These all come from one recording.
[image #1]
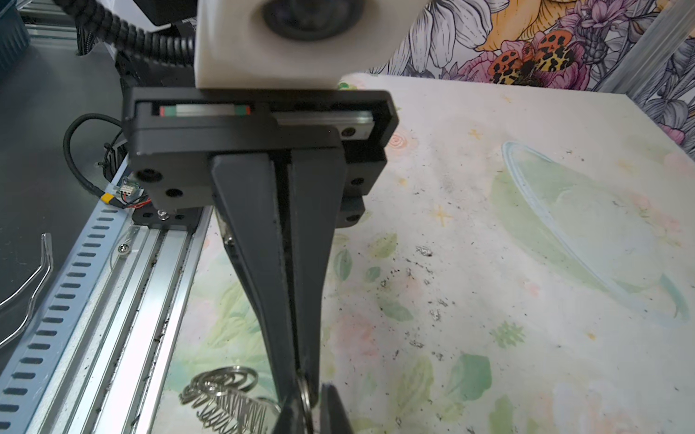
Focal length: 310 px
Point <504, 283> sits 35.7cm from the camera.
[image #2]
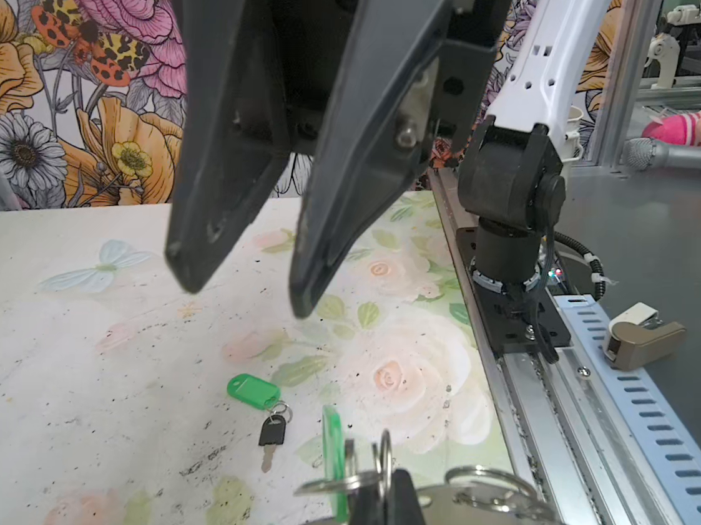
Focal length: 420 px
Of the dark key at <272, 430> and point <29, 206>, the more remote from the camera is point <29, 206>.
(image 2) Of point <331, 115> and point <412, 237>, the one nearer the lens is point <331, 115>.
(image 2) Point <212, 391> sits 36.2cm from the camera.
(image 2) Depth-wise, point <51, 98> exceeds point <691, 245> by 24.3cm.
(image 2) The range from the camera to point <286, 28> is 12.4cm.
